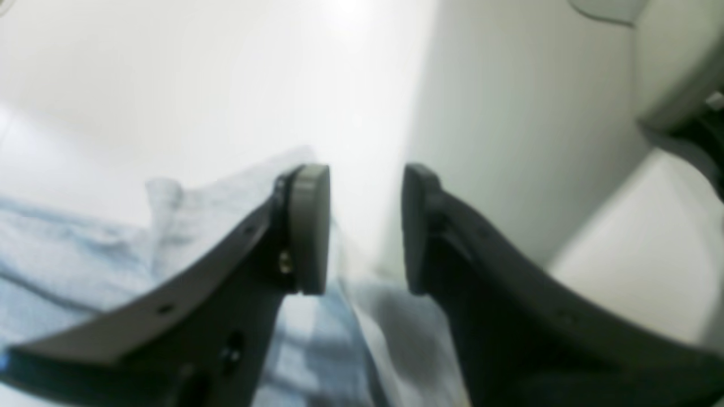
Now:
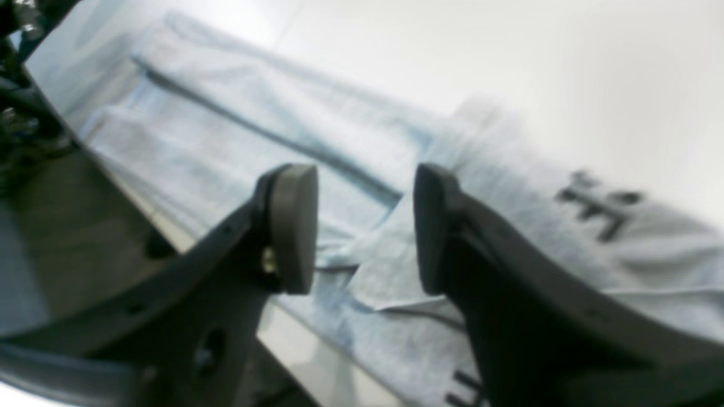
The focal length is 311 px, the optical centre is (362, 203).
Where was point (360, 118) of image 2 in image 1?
[44, 234]
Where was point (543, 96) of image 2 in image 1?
[192, 187]
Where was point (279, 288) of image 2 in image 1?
on the gripper
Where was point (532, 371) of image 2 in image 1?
on the gripper
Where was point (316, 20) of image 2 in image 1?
[4, 141]
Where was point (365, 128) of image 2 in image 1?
[48, 243]
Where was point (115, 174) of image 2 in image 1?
out of view
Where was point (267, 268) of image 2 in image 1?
on the gripper
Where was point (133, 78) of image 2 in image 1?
out of view
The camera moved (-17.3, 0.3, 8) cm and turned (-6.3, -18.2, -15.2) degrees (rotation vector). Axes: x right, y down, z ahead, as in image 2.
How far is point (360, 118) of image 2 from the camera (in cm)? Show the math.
In image 1: (44, 234)
Lens distortion: small
With the camera's turn undone = (44, 234) rotated by (6.3, 18.2, 15.2) degrees = (204, 141)
Disparity in x = 204 − 360 = -156 px
Pixels from centre = 204 − 362 = -158 px
Depth = (focal length × move right − pixels from centre × move ahead) / disparity = (311 × (-17.3) − (-158) × 8) / (-156) = (-5380.3 − (-1264)) / (-156) = -4116.3 / (-156) = 26.4 cm
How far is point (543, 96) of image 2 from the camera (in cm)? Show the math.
In image 1: (192, 187)
Lens distortion: small
With the camera's turn undone = (192, 187) rotated by (6.3, 18.2, 15.2) degrees = (315, 128)
Disparity in x = 315 − 543 = -228 px
Pixels from centre = 315 − 362 = -47 px
Depth = (focal length × move right − pixels from centre × move ahead) / disparity = (311 × (-17.3) − (-47) × 8) / (-228) = (-5380.3 − (-376)) / (-228) = -5004.3 / (-228) = 21.9 cm
